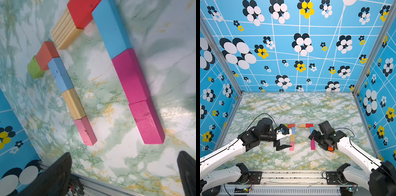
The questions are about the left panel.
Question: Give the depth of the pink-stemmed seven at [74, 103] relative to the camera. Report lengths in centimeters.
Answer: 23.3 centimeters.

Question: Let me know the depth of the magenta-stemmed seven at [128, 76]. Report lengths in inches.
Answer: 5.1 inches.

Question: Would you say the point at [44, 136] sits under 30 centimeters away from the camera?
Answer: Nope.

